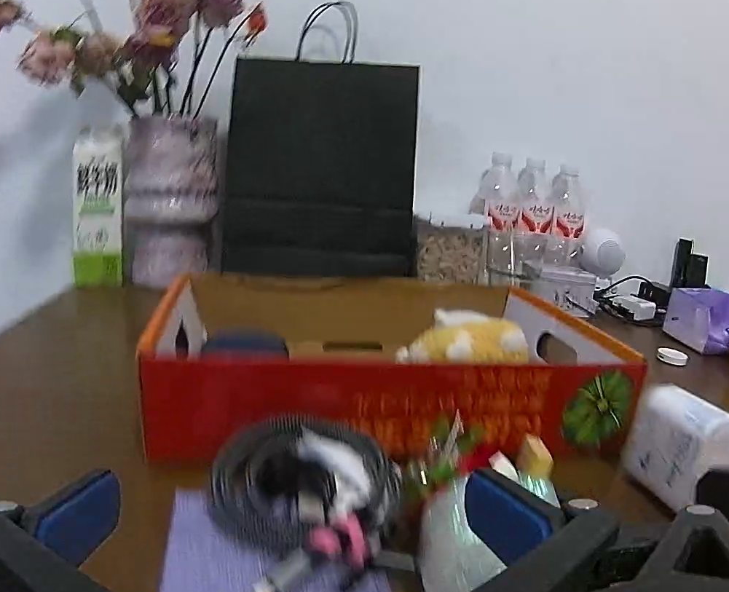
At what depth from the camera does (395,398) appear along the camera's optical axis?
11.96 inches

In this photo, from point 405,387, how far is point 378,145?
49.0 centimetres

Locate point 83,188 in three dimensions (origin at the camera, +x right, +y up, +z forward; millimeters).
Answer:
(-393, 160, 688)

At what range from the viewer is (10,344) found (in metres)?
0.462

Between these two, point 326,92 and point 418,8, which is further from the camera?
point 418,8

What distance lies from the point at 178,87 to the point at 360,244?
36.2 cm

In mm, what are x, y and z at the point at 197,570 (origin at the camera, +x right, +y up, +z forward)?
(-69, -118, 204)

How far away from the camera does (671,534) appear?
79 mm

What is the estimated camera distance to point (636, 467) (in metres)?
0.316

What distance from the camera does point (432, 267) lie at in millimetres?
772

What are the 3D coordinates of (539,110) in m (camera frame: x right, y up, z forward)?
(0.299, 0.312, 0.846)

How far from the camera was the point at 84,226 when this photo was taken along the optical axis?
2.296 feet

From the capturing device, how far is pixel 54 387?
1.256 feet

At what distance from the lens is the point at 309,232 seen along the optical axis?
2.411ft

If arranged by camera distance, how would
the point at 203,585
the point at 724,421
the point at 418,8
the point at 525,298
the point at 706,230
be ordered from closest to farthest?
1. the point at 203,585
2. the point at 724,421
3. the point at 525,298
4. the point at 418,8
5. the point at 706,230

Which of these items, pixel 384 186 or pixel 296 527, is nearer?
pixel 296 527

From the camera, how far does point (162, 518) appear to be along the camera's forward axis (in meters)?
0.249

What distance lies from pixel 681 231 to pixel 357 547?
0.982 meters

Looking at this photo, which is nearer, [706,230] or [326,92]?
[326,92]

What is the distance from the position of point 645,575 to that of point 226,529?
216 millimetres

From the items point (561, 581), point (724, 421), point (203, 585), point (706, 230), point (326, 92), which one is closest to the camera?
point (561, 581)

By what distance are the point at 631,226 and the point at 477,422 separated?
758 millimetres

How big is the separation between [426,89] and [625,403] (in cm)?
62.4
